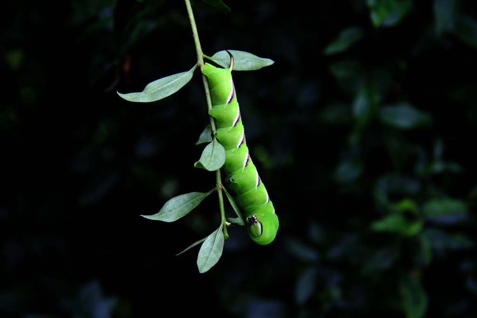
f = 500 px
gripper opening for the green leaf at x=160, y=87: 0.8 cm
